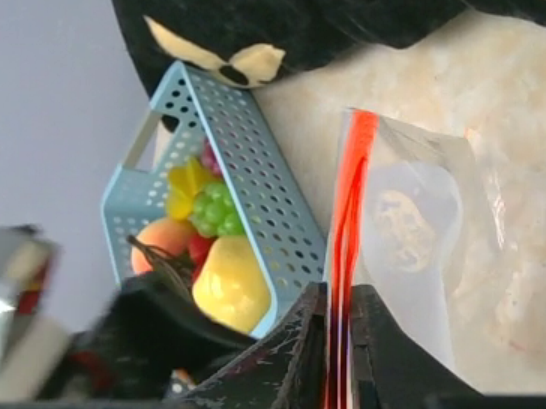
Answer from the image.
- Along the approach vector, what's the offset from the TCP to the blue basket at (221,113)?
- 0.328 m.
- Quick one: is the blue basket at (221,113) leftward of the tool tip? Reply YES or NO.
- YES.
